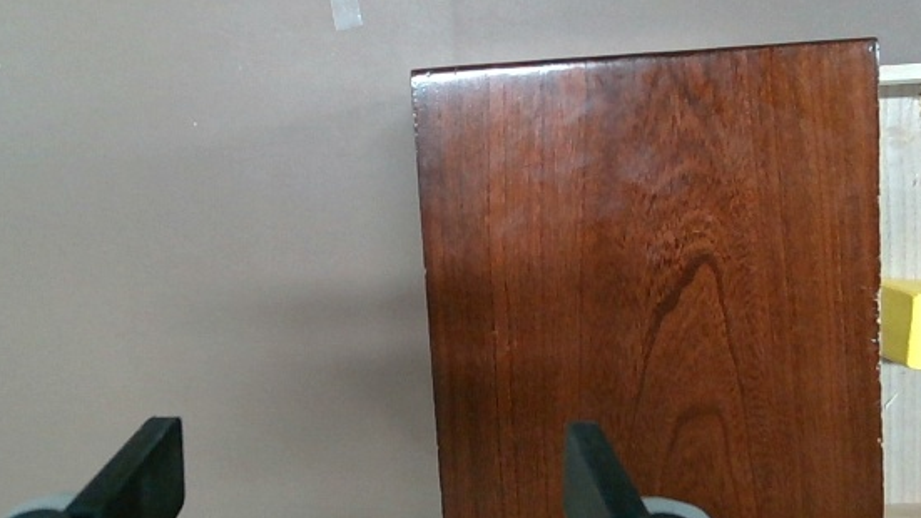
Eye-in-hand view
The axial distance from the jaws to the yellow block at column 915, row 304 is 9in.
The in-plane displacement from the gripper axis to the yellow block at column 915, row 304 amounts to 12in to the right and 1in down.
